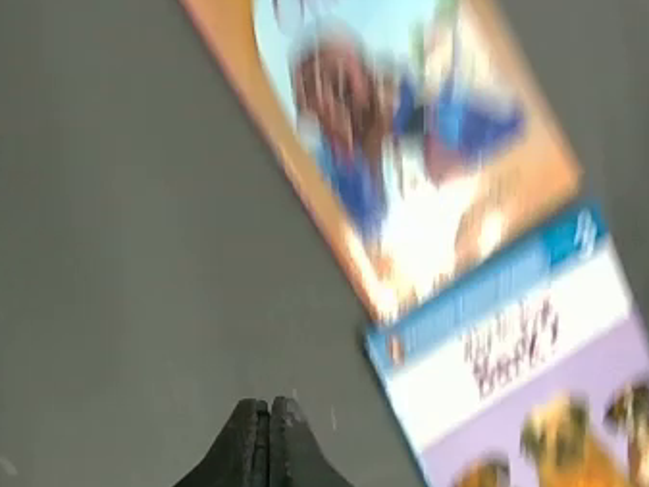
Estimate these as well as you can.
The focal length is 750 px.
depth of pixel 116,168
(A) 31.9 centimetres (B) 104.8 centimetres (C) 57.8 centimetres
(A)
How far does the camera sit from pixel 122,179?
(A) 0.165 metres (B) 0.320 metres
(B)
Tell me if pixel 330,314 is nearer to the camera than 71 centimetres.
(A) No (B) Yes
(B)
